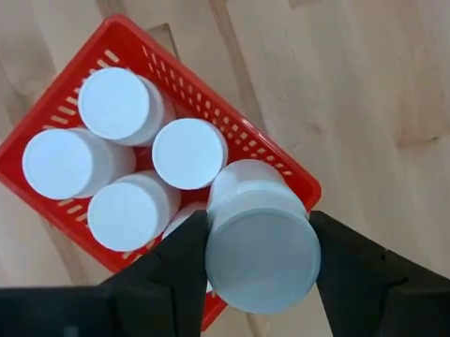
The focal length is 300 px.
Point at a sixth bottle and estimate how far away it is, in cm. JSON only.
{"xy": [259, 238], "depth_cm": 9.0}
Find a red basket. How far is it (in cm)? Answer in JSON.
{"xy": [13, 149], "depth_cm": 16.4}
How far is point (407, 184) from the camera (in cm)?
22.8
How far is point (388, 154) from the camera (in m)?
0.227
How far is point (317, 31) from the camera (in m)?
0.220
